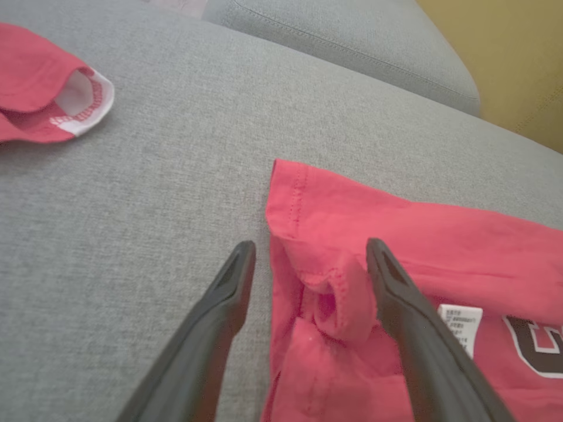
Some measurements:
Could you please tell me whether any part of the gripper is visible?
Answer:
Yes, two dark gripper fingers are visible.
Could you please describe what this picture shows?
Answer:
Two dark gripper fingers are positioned over a folded pinkish-red cloth item on a grey fabric surface, with another pinkish-red cloth piece at the upper left and something yellow at the upper right.
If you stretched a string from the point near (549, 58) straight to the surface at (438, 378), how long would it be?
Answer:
71.7 cm
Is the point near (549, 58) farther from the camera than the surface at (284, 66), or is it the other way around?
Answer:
the point near (549, 58)
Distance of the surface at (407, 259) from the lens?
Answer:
13.7 cm
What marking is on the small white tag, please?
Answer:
Rows of small dark print
